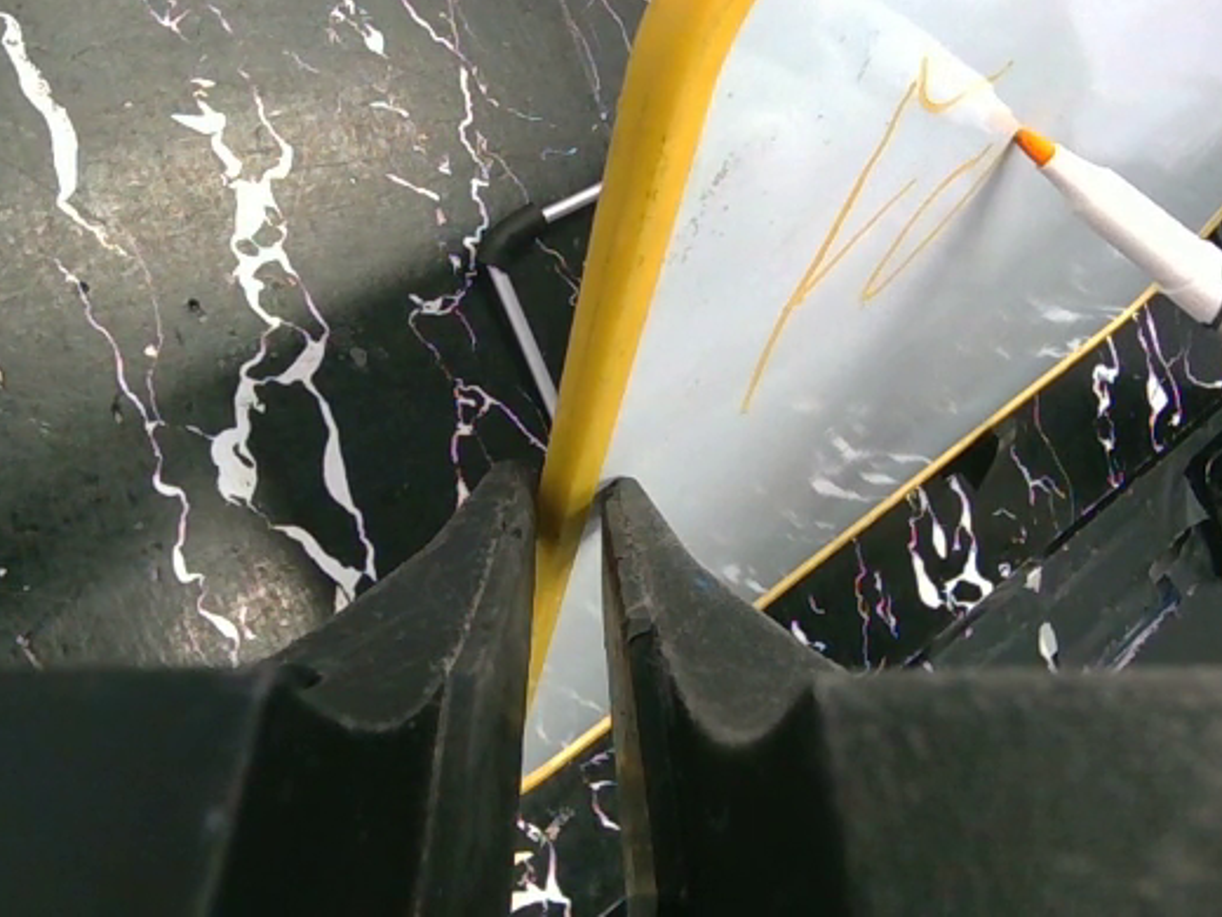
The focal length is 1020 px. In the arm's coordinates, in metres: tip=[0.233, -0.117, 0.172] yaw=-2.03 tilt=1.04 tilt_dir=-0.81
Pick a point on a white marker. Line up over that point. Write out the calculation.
White marker: at (1211, 288)
Spot straight below the gripper: (285, 456)
Gap right in the image ≈ 0.087 m
Gap up in the image ≈ 0.030 m
Image right, in the arm's axes = (cos(yaw), sin(yaw)) = (cos(-2.03), sin(-2.03)) = (-0.443, -0.896)
Image up, in the arm's axes = (-sin(yaw), cos(yaw)) = (0.896, -0.443)
Move = gap right × image right + gap up × image up = 0.087 × (-0.443, -0.896) + 0.030 × (0.896, -0.443) = (-0.012, -0.091) m
Goal = tip + move = (0.233, -0.117) + (-0.012, -0.091) = (0.221, -0.208) m
Distance to move = √((-0.012)² + (-0.091)²) = 0.092 m
Lined up to begin with (within 0.02 m)? 0.092 ≥ 0.02, so no
